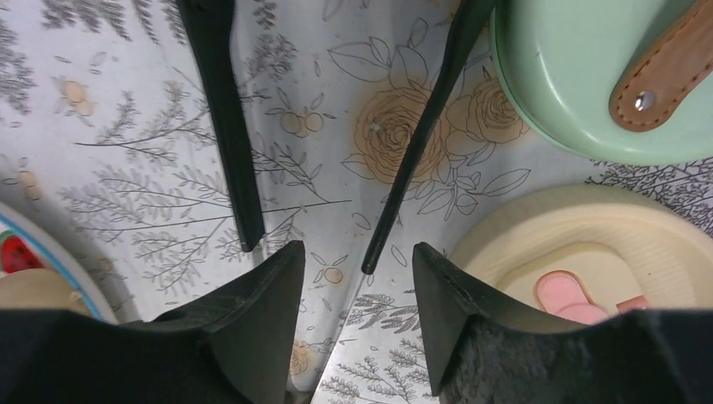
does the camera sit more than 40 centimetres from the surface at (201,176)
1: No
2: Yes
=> 1
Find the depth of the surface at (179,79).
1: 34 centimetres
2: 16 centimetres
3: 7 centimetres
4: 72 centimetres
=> 2
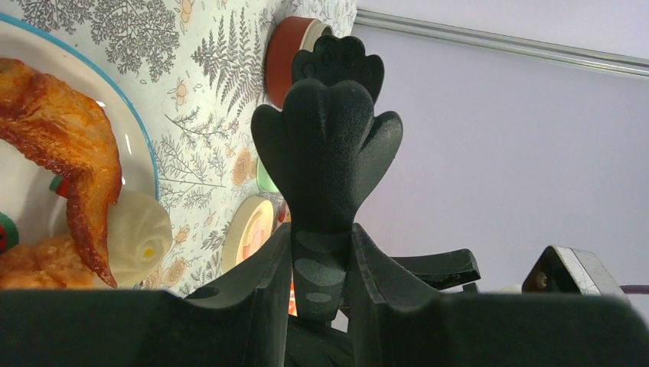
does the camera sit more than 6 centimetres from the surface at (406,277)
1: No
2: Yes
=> 2
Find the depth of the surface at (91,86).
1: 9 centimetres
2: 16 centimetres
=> 2
